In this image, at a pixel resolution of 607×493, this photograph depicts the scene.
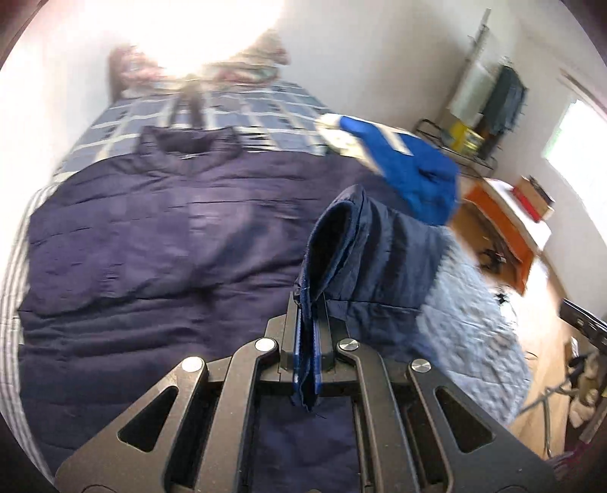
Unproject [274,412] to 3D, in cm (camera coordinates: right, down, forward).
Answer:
(-2.8, 16.7, 18.1)

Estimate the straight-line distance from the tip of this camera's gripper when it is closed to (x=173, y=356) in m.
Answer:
0.171

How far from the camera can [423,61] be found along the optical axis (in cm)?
128.6

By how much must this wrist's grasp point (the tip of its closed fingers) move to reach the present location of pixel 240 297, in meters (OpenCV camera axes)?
(-0.074, 0.033, 0.132)

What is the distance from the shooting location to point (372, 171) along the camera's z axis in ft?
1.336

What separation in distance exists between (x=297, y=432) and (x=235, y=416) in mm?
195

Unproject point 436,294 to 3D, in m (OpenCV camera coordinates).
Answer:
(0.246, 0.103, 0.380)

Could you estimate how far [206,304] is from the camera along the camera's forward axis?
0.247m

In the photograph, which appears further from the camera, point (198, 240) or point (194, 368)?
point (198, 240)

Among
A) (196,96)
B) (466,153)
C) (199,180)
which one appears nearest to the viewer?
(199,180)

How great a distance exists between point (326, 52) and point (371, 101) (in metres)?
0.559

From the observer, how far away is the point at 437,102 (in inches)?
65.09

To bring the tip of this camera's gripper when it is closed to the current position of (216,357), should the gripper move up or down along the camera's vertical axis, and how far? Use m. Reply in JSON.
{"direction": "down", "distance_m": 0.086}

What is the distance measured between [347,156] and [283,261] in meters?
0.250

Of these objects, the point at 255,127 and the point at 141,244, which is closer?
the point at 141,244

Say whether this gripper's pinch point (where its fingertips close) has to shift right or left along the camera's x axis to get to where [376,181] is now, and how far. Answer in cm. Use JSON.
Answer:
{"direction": "right", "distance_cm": 12.7}

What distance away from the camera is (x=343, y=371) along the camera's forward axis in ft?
0.220

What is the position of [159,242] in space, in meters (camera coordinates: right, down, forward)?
(-0.198, 0.004, 0.280)

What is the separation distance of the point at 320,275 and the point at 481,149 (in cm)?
257.9

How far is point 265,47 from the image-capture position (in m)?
0.707

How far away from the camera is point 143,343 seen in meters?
0.191

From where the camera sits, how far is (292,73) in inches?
46.90

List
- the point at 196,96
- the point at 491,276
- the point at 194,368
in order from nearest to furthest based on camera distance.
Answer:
1. the point at 194,368
2. the point at 196,96
3. the point at 491,276

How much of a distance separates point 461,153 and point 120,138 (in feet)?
8.008

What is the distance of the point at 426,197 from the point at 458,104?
165.4cm

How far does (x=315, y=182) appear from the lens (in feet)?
1.470

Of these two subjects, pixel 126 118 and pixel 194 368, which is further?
pixel 126 118
